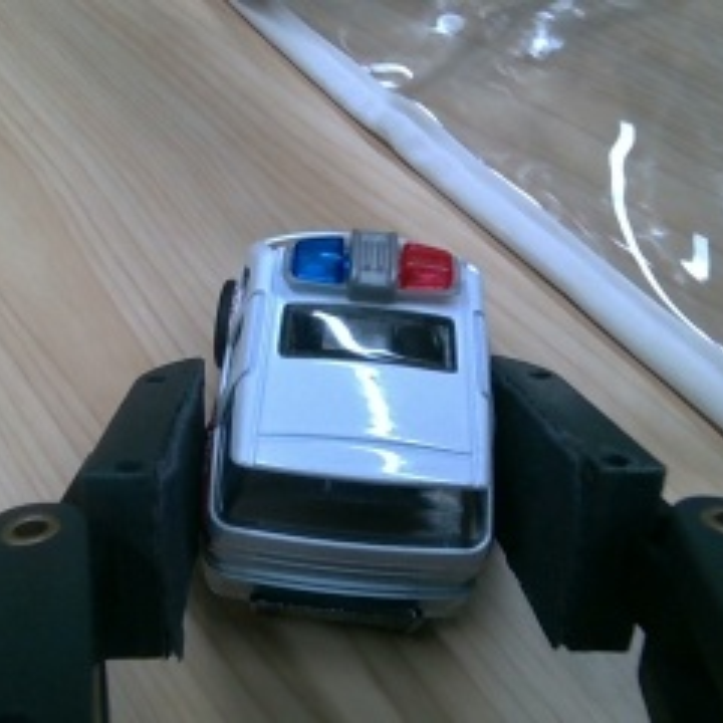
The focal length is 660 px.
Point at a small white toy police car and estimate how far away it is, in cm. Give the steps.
Position in the image: (347, 498)
Endpoints: (216, 419), (490, 434)
Apparent size = sqrt((490 - 216)^2 + (434 - 419)^2) = 274 px
Real size ≈ 3.3 cm
Depth = focal length * real size / apparent size = 660 * 3.3 / 274 = 7.9 cm
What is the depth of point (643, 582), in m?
0.07
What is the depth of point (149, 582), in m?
0.07
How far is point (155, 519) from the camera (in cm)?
6.8
